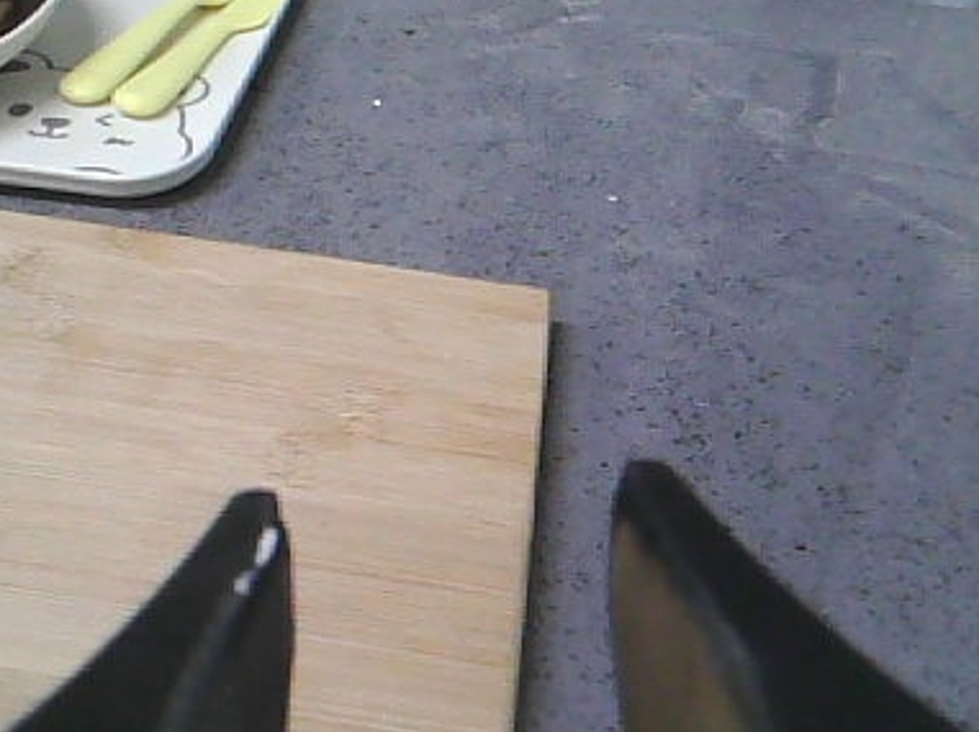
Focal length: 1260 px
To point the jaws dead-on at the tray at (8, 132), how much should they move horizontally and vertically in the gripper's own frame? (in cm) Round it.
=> To line the gripper up with the tray at (8, 132) in its own frame, it should move 18 cm to the left and 7 cm down.
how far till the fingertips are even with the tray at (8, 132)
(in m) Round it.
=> That'd be 0.39 m.
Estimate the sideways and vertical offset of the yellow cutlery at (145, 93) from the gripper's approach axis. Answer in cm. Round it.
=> Move 13 cm to the left and 6 cm down.
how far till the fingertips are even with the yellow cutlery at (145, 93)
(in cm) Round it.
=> Something like 42 cm.
